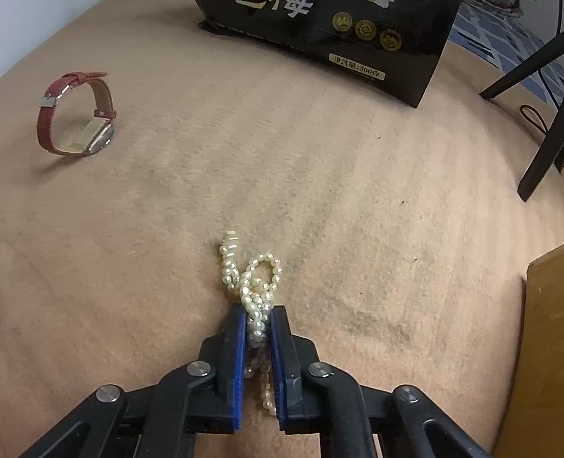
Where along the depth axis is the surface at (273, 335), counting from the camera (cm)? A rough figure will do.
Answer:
10 centimeters
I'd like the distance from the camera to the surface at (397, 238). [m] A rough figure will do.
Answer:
0.15 meters
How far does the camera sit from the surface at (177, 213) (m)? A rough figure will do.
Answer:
0.14 meters
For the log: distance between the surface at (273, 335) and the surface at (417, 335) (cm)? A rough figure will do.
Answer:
7 centimeters
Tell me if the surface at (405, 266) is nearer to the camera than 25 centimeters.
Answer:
yes
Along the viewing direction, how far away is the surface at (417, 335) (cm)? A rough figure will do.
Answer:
12 centimeters
